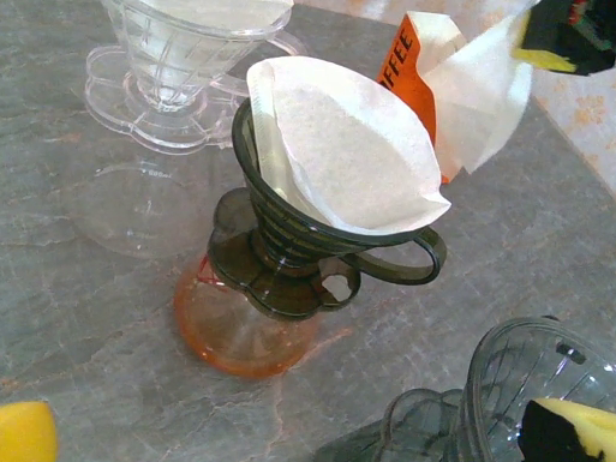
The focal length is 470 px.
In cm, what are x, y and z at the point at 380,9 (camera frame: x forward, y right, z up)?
(76.7, 11.3, 35.1)

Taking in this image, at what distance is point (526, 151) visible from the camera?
697 mm

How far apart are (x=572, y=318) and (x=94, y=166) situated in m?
0.49

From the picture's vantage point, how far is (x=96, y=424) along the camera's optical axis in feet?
0.85

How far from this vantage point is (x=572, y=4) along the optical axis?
35.1 cm

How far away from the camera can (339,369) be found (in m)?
0.35

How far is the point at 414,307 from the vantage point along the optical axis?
1.379 feet

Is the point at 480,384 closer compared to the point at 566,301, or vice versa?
the point at 480,384

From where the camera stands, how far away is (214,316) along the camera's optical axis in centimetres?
31.4

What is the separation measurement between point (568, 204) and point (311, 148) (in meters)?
0.54

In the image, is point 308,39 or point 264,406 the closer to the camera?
point 264,406

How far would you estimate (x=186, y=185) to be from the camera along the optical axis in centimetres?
40.0

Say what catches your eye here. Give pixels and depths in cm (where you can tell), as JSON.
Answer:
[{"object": "dark dripper", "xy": [274, 226], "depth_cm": 21.9}, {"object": "orange-tinted glass server", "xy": [244, 328]}, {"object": "clear dripper", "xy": [160, 70]}, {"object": "empty smoky-grey dripper", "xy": [526, 370], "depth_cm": 20.5}]

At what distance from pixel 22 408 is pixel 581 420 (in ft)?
0.32

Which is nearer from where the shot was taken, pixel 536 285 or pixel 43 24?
pixel 43 24

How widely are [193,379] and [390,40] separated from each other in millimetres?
627

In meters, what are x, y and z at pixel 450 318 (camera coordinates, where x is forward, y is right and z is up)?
(0.429, 0.128, -0.079)

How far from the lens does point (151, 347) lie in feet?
0.99
